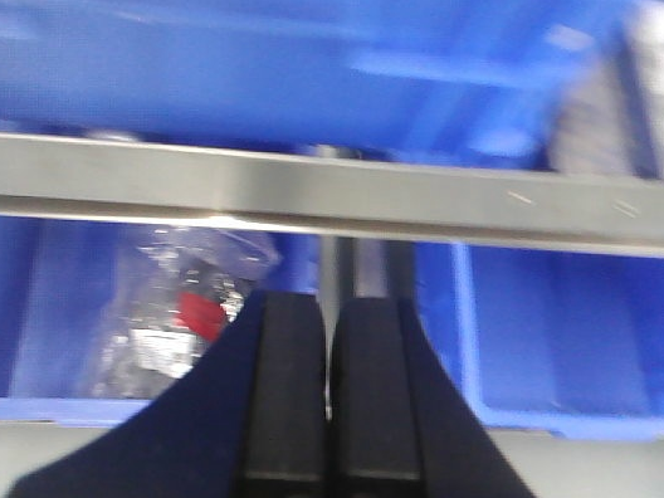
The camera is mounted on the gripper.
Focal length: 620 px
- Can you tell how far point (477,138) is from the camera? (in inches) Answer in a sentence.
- The depth of point (477,138) is 12.4 in.
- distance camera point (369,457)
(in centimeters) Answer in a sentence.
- Point (369,457) lies at roughly 8.1 cm from the camera.
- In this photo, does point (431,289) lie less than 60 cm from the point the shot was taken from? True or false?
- False
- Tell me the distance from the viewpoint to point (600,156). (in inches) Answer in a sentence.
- Seen from the camera, point (600,156) lies at a depth of 13.7 in.
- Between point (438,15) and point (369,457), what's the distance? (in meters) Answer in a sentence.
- As the crow flies, point (438,15) to point (369,457) is 0.189 m.
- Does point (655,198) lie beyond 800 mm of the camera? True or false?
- False
